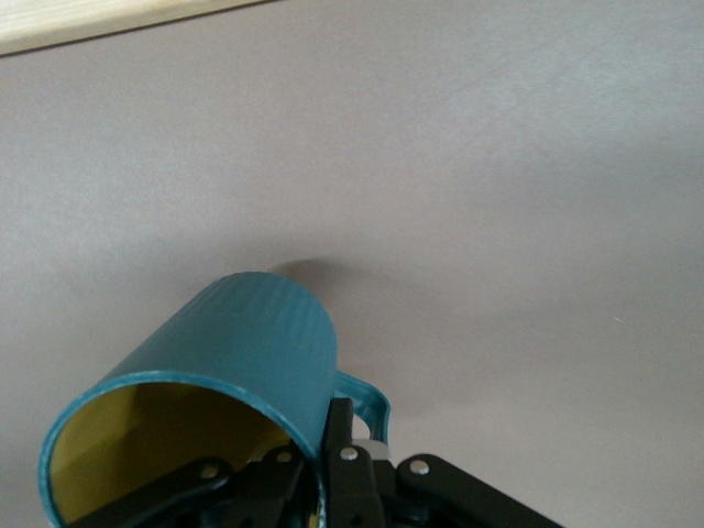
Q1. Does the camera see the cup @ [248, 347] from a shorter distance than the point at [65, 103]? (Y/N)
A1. Y

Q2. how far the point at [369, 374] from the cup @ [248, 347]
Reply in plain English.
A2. My estimate is 12.4 cm.

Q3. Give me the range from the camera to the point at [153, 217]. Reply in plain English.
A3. Approximately 22.9 cm.

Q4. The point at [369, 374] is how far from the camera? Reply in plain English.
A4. 24.1 cm from the camera.

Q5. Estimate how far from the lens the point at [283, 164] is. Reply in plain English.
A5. I'd estimate 22.0 cm.

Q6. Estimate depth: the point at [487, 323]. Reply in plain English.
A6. The point at [487, 323] sits about 23.3 cm away.

